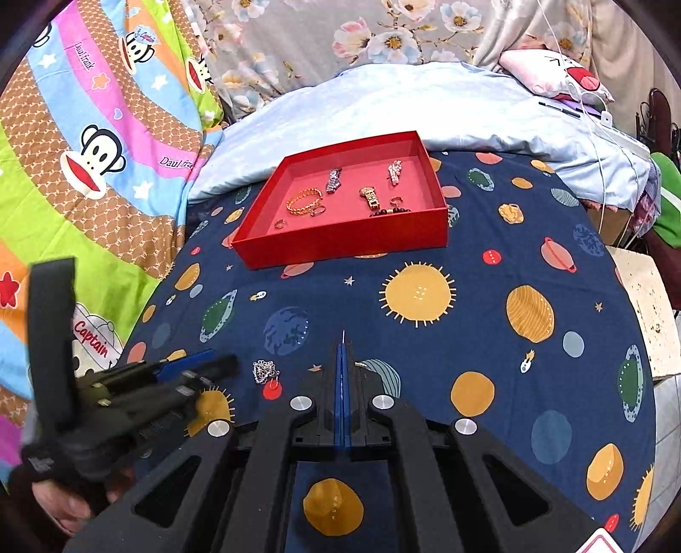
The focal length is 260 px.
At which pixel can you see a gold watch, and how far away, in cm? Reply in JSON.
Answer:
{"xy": [369, 197], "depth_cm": 34.0}

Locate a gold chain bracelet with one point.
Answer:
(303, 201)

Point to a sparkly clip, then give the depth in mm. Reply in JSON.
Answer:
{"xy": [395, 171], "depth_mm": 363}

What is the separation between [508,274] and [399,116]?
1.460 feet

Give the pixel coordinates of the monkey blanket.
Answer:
(98, 153)

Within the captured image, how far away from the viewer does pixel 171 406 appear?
10.1 centimetres

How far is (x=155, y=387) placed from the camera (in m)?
0.109

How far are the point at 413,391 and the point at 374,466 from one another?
2.56 inches

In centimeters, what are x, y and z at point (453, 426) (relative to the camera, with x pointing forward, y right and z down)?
(6.5, 3.3, 4.2)

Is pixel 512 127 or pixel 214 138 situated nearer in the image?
pixel 512 127

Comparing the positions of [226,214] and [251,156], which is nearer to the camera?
[226,214]

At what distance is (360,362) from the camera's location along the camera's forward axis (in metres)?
0.215

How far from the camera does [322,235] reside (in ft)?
0.879

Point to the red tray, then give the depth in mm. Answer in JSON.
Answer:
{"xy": [341, 245], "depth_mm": 278}

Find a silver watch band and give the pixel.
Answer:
(333, 180)

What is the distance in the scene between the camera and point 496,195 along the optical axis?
0.296m

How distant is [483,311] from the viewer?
20.7 cm

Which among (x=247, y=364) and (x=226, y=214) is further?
(x=226, y=214)

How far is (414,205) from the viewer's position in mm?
320

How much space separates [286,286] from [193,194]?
1.398ft

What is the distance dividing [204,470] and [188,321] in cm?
30.8

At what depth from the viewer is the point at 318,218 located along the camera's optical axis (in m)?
0.361

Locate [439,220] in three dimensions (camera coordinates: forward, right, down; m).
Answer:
(0.237, 0.094, -0.063)
